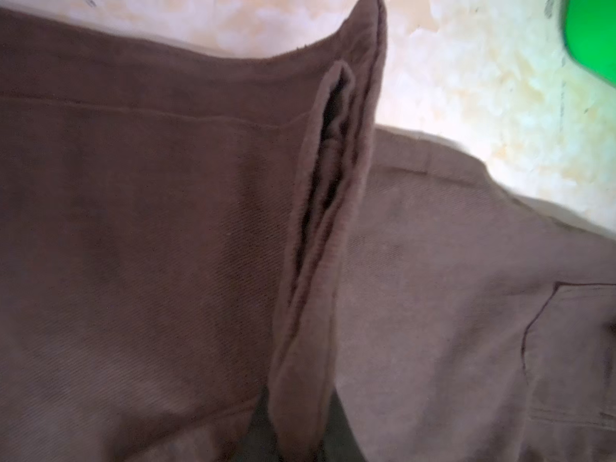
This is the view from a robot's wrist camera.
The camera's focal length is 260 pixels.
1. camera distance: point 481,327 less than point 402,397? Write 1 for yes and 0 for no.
0
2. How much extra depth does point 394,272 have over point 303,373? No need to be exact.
8 centimeters
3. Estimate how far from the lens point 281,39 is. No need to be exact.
15 centimeters
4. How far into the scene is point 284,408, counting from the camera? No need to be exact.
7 centimeters
